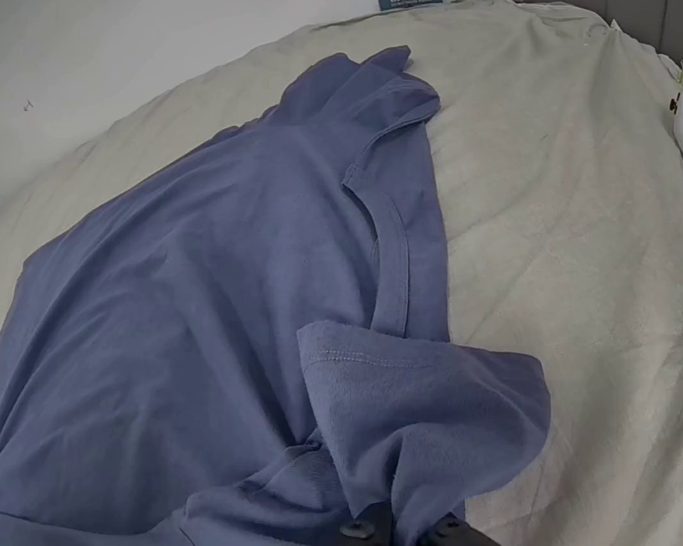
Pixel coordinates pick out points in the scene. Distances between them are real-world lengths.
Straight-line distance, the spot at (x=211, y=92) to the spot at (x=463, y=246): 648 mm.
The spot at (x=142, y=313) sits 272 mm from the camera.
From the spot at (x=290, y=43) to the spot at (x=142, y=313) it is 779 mm.
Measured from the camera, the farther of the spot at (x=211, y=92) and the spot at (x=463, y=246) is the spot at (x=211, y=92).
